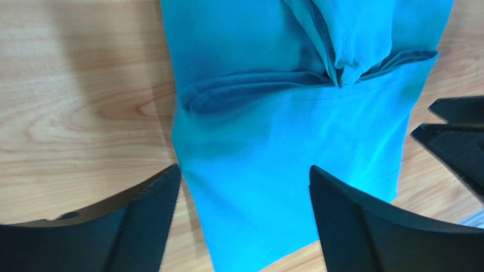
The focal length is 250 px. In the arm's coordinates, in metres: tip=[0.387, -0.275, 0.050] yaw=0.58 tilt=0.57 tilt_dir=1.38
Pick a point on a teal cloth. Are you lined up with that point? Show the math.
Teal cloth: at (272, 141)
Spot straight below the gripper: (230, 151)
Error right in the image ≈ 0.032 m
Error up in the image ≈ 0.002 m
Image right, in the arm's axes = (cos(yaw), sin(yaw)) = (cos(0.58), sin(0.58)) = (0.836, 0.548)
Image up, in the arm's axes = (-sin(yaw), cos(yaw)) = (-0.548, 0.836)
Move = error right × image right + error up × image up = 0.032 × (0.836, 0.548) + 0.002 × (-0.548, 0.836) = (0.026, 0.019) m
New position = tip + move = (0.387, -0.275) + (0.026, 0.019) = (0.413, -0.256) m
Distance to move = √(0.026² + 0.019²) = 0.032 m
Lined up (within 0.02 m)? 0.032 ≥ 0.02, so no
